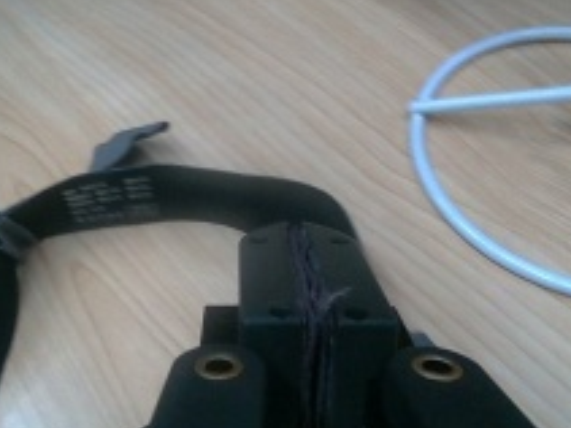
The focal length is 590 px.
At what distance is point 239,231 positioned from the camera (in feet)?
0.708

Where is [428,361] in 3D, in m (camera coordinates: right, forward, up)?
(0.018, 0.076, -0.019)

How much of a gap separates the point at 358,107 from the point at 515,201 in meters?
0.073

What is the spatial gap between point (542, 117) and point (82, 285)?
0.191 meters

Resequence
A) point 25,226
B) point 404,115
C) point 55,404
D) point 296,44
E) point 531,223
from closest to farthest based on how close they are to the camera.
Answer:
point 55,404
point 25,226
point 531,223
point 404,115
point 296,44

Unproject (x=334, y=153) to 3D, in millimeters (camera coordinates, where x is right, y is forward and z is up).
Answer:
(19, 238, 24)

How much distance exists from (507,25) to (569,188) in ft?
0.311

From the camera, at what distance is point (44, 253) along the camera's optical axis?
0.690 ft

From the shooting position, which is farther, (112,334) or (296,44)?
(296,44)

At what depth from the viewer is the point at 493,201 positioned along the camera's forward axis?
0.223m

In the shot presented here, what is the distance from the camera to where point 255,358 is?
0.240ft

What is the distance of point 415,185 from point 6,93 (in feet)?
0.605

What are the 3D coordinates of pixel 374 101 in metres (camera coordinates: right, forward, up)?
(0.037, 0.255, 0.047)

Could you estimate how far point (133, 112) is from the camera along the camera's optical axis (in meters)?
0.253

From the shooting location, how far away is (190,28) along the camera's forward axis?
0.937 feet

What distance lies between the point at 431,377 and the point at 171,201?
0.152 m

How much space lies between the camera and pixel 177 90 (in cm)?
26.0

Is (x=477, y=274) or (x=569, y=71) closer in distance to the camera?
(x=477, y=274)

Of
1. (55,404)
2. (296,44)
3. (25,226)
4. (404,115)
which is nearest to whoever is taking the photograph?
(55,404)

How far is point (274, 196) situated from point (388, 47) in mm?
110

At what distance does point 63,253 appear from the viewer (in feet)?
0.689

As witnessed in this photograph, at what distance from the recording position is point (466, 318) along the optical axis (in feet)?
0.643
